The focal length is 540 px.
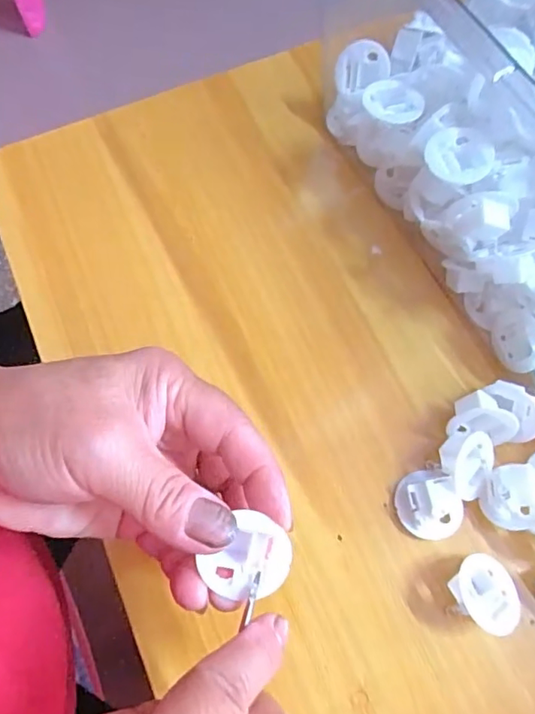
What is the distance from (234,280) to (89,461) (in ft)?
0.557

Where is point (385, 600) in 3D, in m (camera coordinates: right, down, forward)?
(0.056, 0.116, 0.255)

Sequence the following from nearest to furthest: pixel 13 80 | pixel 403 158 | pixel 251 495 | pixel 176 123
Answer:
pixel 251 495, pixel 403 158, pixel 176 123, pixel 13 80

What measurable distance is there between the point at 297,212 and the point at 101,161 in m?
0.128

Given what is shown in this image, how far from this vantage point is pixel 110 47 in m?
1.179

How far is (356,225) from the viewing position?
0.325 meters

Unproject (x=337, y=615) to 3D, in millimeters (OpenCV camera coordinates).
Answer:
(33, 123, 254)

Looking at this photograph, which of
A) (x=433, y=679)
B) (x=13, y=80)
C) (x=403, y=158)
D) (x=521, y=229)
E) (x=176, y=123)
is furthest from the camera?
(x=13, y=80)

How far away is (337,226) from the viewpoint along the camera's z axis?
327 millimetres

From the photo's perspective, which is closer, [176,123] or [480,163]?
[480,163]

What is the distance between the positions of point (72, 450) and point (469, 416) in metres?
0.182

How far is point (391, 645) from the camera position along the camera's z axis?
248mm

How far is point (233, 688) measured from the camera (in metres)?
0.162

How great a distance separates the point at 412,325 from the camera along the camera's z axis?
0.301 meters

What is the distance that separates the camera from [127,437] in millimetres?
178

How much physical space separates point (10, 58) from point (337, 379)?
125.1cm

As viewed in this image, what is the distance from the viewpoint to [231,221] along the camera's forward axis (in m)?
0.329

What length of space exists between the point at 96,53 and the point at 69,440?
4.236ft

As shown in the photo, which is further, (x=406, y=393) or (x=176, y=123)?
(x=176, y=123)

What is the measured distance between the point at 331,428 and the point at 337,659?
0.353ft

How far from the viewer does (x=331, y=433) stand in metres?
0.282

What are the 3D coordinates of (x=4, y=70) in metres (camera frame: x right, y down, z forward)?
(-0.587, -0.639, 1.196)

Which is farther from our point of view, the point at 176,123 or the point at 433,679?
the point at 176,123
